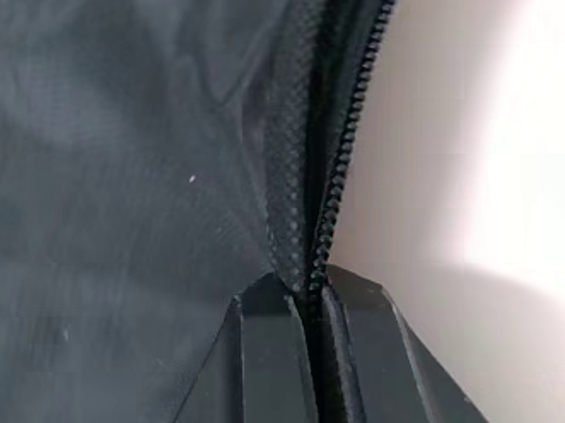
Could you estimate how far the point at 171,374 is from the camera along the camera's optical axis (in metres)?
0.107

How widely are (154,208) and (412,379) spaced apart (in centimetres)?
6.5

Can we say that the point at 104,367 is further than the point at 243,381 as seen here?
Yes

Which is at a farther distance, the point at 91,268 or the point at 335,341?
the point at 91,268

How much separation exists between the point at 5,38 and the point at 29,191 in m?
0.038

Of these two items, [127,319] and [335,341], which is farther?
[127,319]

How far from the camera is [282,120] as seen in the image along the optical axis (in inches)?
3.79

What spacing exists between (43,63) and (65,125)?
0.66 inches

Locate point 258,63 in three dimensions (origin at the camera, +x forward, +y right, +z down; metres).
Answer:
(0.120, -0.004, -0.026)

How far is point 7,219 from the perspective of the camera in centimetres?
13.1

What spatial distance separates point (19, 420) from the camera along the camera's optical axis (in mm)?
113

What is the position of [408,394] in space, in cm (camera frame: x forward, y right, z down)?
(6.7, 1.2, 1.8)

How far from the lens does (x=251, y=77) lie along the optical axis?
4.71 inches

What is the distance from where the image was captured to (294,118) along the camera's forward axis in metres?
0.094

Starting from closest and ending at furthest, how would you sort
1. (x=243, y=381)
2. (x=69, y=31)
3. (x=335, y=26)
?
(x=243, y=381), (x=335, y=26), (x=69, y=31)

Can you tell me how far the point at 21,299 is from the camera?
0.124 meters

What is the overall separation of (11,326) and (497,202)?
9.4 centimetres

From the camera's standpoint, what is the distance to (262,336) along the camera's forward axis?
0.075m

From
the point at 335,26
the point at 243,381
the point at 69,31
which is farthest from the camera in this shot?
the point at 69,31

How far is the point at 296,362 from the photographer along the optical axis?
0.072 meters

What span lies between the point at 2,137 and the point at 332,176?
7.9 centimetres

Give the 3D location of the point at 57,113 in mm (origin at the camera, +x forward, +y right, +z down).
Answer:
(135, -46, -20)

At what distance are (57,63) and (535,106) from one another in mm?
97
